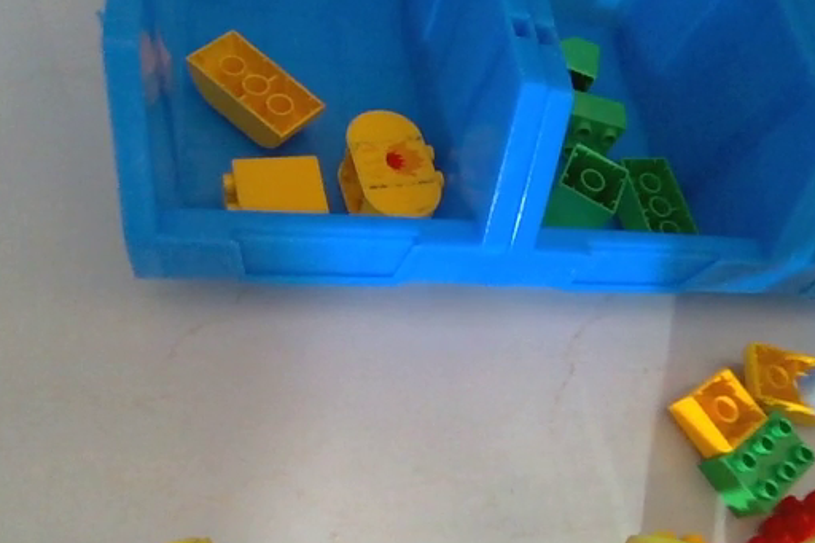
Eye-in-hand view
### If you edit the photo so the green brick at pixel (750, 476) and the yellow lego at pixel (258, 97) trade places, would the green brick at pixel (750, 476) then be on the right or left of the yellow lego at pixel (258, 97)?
left

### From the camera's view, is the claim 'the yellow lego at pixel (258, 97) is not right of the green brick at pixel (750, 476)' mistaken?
no

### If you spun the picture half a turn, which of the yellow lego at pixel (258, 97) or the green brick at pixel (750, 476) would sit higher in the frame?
the green brick

